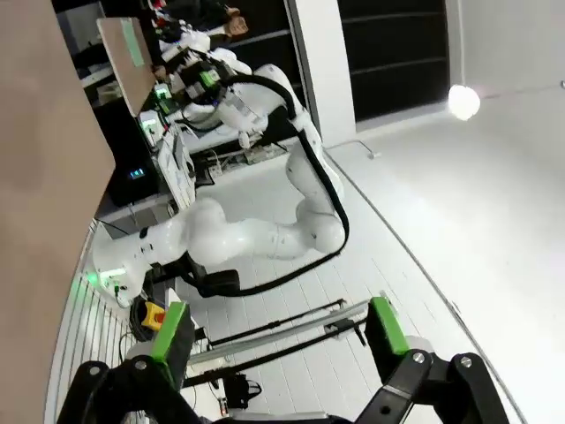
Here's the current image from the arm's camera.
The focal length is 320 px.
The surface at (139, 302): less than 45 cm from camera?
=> Nope.
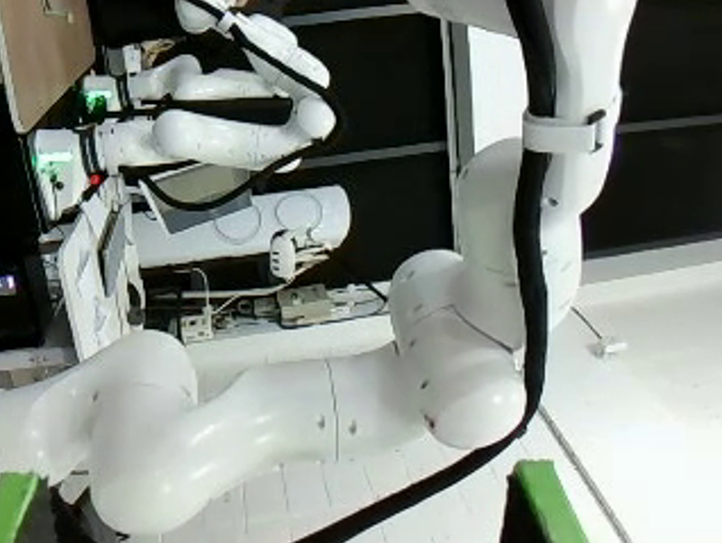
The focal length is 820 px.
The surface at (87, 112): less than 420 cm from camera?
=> Yep.
